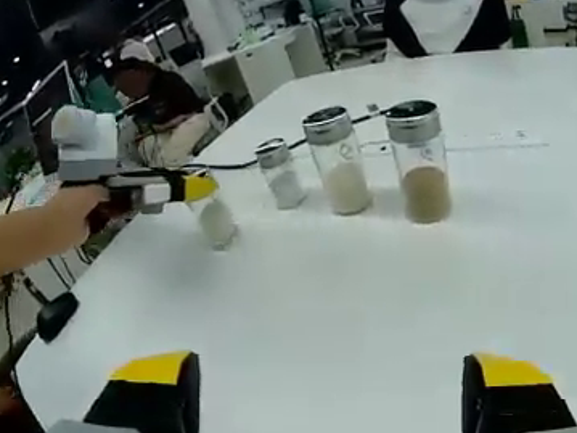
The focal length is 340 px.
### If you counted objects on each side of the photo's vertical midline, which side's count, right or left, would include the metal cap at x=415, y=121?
right

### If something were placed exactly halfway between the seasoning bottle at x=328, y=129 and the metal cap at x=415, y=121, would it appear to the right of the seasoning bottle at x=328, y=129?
yes

